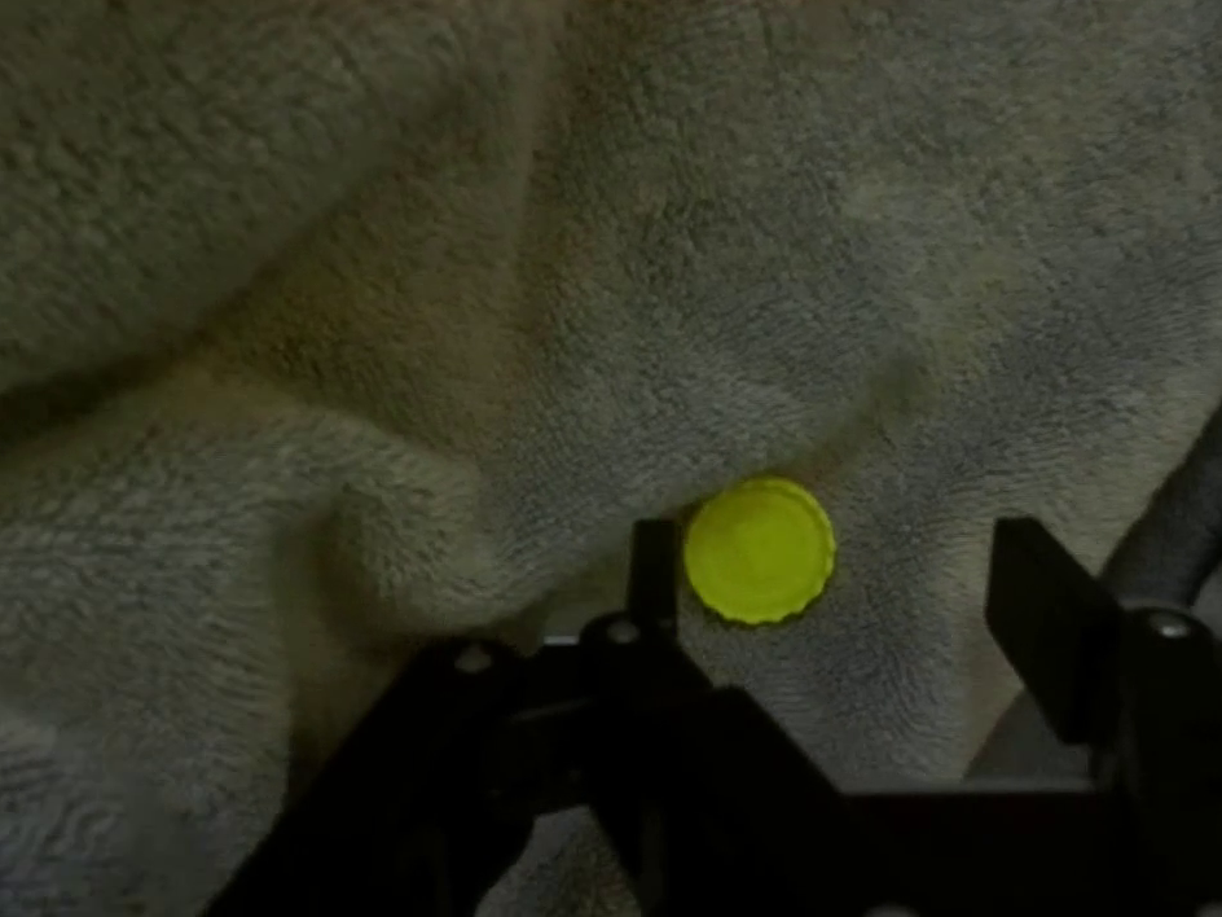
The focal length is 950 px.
- Which one is closer up, the round yellow plastic-looking cap or the cloth at x=359, y=280?
1: the cloth
2: the round yellow plastic-looking cap
- 1: the cloth
- Would the round yellow plastic-looking cap go between two walls 1 centimeter apart?
1: Yes
2: No
- 2: No
- Determine the distance from the round yellow plastic-looking cap at x=761, y=532 to the cloth at x=359, y=280.
1: 13 centimeters
2: 9 centimeters
- 2: 9 centimeters
